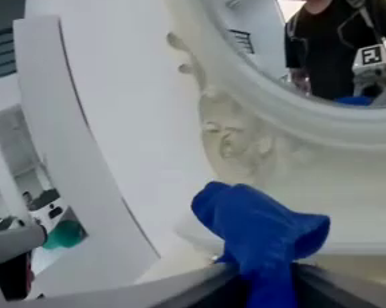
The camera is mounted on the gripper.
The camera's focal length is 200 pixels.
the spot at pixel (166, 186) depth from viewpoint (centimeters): 67
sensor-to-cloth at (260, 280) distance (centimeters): 8
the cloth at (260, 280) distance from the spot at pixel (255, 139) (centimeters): 24
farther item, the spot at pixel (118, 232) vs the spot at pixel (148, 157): spot at pixel (118, 232)
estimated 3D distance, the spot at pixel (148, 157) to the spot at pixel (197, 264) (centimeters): 40
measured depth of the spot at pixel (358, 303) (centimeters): 4
